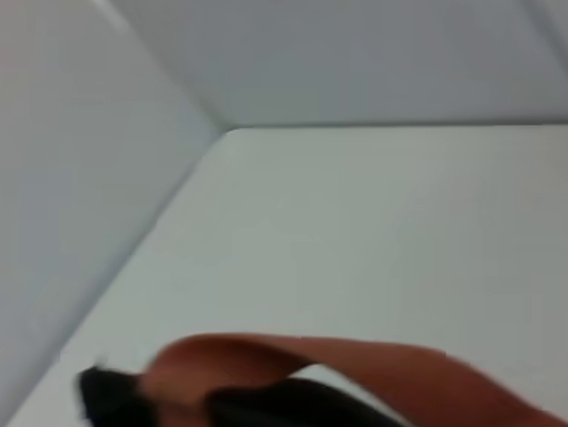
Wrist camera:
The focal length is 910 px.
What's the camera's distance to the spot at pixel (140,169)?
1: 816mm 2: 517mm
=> 1
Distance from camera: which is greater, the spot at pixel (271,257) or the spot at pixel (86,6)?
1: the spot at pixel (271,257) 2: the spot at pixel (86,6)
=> 2
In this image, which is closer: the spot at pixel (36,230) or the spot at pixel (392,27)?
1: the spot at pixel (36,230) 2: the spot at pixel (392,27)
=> 2
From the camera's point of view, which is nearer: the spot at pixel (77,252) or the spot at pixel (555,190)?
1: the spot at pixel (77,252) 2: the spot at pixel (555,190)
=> 2
